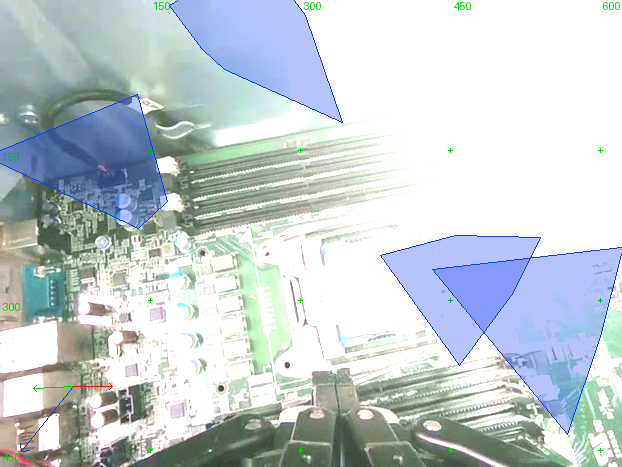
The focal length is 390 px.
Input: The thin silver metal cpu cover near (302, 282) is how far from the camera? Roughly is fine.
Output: 19 cm
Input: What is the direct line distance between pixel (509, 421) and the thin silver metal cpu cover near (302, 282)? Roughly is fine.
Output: 11 cm
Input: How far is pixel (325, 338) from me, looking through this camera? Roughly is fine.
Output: 18 cm
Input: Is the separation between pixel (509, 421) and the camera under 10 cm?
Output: no
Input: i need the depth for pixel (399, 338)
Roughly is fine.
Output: 18 cm
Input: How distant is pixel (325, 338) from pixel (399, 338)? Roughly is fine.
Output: 4 cm
